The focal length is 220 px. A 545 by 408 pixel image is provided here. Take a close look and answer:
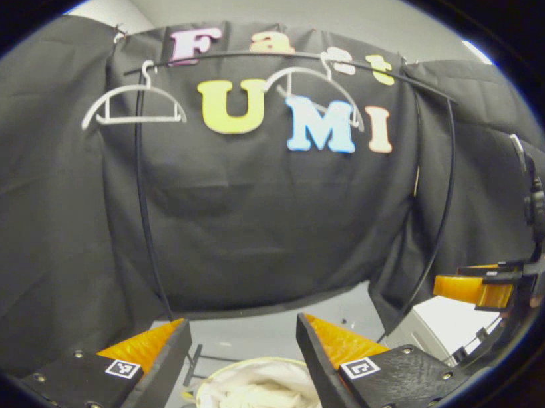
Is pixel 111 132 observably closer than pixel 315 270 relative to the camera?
Yes

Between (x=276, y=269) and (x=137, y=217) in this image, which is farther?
(x=276, y=269)

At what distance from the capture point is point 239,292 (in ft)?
3.955

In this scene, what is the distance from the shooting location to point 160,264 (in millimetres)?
1040

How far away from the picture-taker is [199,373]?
76.9 centimetres

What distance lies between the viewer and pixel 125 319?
0.844 metres

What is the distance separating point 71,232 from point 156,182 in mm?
514

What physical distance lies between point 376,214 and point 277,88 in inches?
40.64

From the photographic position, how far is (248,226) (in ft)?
3.540

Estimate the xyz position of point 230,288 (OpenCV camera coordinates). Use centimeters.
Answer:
(-24.4, 58.0, 117.9)

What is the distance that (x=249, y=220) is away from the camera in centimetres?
107.3

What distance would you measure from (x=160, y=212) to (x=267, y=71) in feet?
3.379

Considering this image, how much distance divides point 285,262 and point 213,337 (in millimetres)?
719

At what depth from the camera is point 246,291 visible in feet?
3.975

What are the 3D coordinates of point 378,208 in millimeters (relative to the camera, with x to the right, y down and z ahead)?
(700, 26, 1269)

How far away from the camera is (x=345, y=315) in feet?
4.112

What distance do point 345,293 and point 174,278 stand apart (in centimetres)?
124.1

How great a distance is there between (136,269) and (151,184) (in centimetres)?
64.2

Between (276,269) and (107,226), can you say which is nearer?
(107,226)

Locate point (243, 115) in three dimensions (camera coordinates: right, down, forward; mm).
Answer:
(-134, -514, 995)

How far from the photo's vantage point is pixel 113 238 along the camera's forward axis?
0.930 meters
